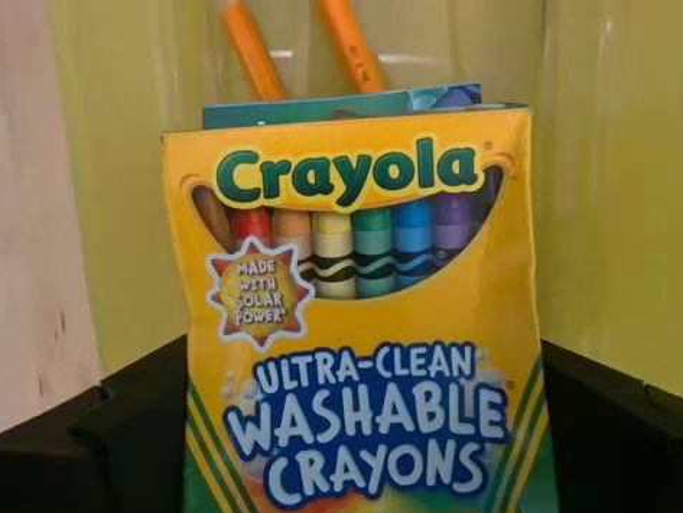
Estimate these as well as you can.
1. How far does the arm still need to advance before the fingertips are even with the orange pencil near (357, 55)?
Roughly 2.9 cm
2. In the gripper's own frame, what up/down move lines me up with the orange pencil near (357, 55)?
6.3 cm up
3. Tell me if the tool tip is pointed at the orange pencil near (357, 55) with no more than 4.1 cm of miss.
No
